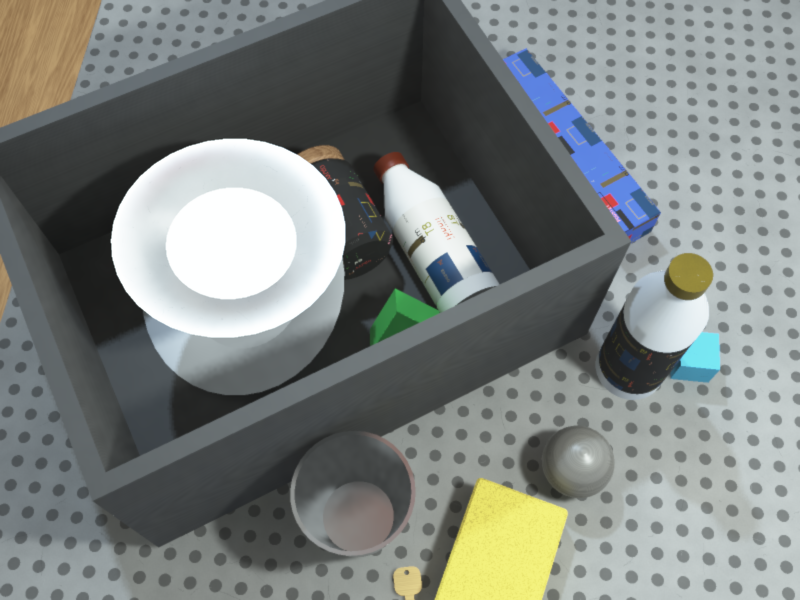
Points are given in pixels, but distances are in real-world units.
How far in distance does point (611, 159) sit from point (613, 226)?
0.20m

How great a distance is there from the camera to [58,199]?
0.76 meters

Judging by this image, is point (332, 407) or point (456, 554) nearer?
point (332, 407)

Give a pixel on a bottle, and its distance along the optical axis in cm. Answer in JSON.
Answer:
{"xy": [655, 327], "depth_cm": 65.1}

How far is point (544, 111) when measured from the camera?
2.791 feet

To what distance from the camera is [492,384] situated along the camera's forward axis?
778mm

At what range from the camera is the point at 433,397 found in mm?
735

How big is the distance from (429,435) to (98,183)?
352 millimetres

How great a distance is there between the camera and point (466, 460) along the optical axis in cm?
75.0

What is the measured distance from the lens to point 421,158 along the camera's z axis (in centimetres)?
87.0

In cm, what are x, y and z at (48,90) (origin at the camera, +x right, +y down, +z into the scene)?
(-80.0, -47.7, 206.8)

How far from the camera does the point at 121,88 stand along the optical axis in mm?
700

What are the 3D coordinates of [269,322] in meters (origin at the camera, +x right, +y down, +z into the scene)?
(-0.095, 0.016, 0.658)

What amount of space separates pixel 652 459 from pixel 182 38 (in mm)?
618

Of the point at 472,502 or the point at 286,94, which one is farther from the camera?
the point at 286,94

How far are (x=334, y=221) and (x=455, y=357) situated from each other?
5.55 inches

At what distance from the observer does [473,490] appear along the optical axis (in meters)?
0.71

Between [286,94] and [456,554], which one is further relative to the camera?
[286,94]
